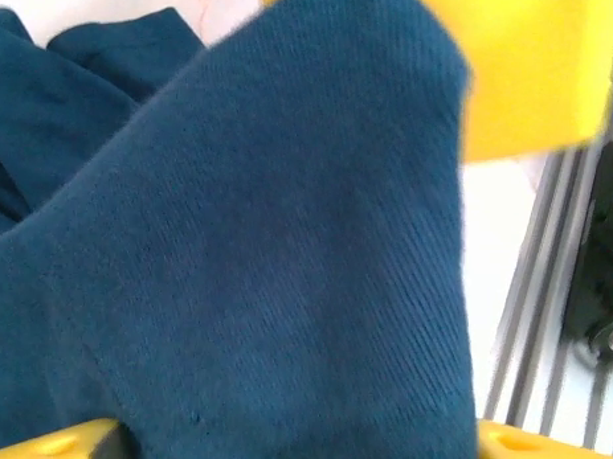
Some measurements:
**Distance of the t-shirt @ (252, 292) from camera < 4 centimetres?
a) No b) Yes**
a

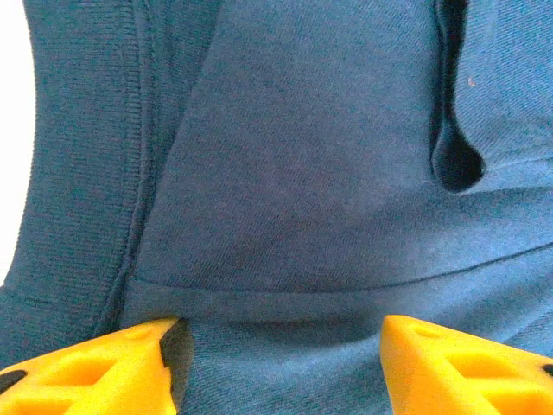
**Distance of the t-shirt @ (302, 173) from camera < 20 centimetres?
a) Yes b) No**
a

